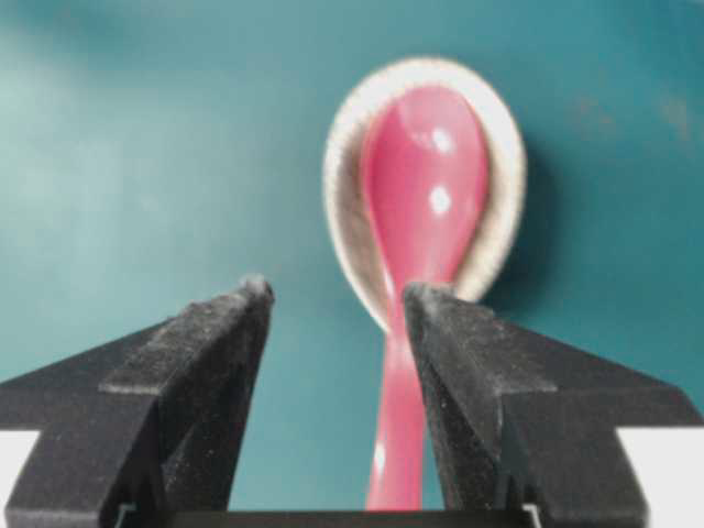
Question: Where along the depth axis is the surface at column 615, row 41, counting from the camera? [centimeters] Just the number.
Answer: 26.4

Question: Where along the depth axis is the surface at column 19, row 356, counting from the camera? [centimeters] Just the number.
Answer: 28.3

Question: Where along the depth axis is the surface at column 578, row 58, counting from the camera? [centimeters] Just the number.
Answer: 26.6

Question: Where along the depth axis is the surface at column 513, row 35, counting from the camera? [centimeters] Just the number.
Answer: 27.0

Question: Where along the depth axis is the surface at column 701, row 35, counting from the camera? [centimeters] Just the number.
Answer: 26.0

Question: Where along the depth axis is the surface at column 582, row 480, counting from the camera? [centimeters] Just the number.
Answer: 7.2

